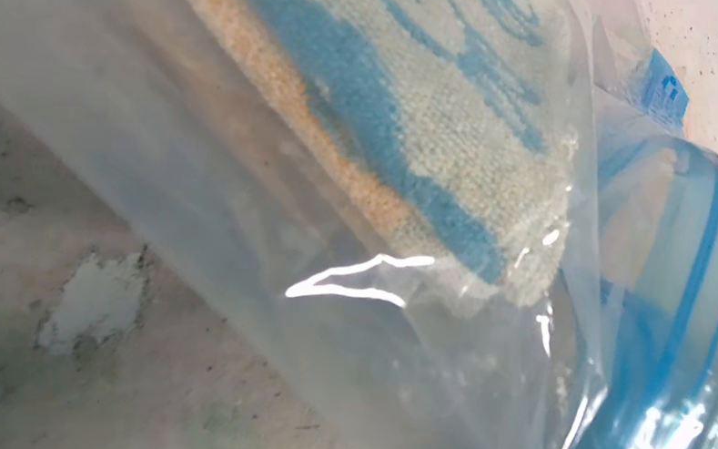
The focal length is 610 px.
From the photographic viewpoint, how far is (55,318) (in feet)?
0.439

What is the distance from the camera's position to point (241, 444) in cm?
15.5

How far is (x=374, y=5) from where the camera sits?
12.3 centimetres

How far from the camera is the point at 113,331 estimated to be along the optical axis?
0.457 feet

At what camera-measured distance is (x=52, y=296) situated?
133 millimetres

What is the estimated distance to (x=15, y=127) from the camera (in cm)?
12.9
